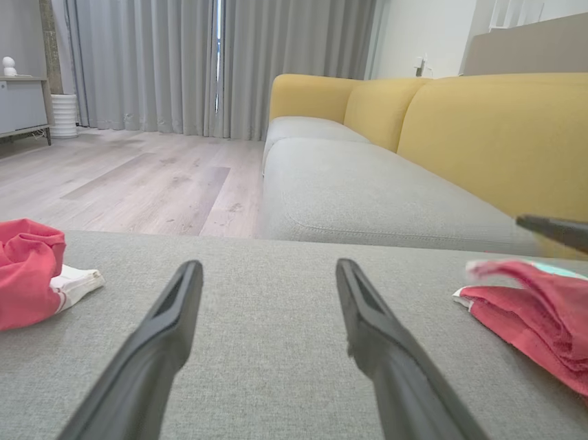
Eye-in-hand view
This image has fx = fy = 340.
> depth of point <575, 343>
22.8 cm
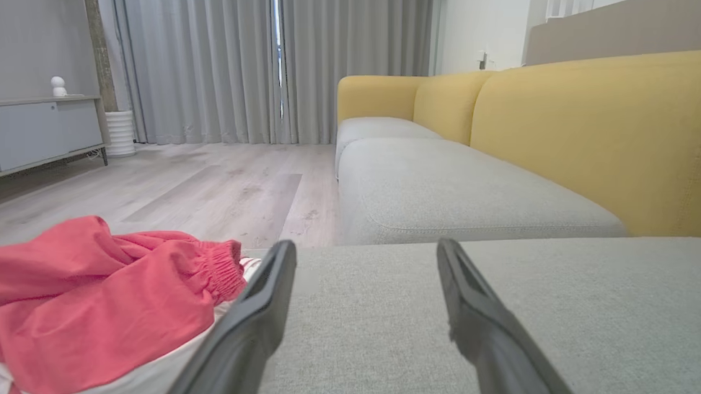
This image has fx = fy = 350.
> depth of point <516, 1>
187.6 cm
